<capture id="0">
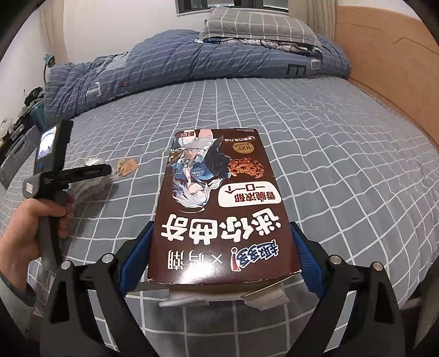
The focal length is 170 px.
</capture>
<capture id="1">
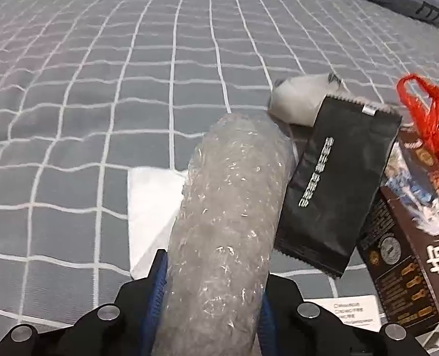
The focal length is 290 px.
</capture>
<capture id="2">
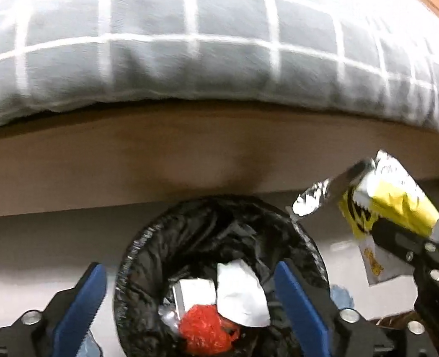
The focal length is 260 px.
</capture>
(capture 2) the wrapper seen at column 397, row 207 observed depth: 128 millimetres
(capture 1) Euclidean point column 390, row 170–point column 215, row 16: 352 millimetres
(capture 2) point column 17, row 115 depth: 122 millimetres
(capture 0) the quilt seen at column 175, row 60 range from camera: 626 millimetres
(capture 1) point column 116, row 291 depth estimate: 147 millimetres
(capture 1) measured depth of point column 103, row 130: 219 millimetres
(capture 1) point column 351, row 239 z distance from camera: 165 millimetres
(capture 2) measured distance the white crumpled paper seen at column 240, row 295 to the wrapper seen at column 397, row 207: 350 millimetres
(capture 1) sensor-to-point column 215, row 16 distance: 401 millimetres
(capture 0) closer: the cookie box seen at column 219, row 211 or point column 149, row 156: the cookie box seen at column 219, row 211
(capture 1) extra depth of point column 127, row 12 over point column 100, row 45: 75 millimetres
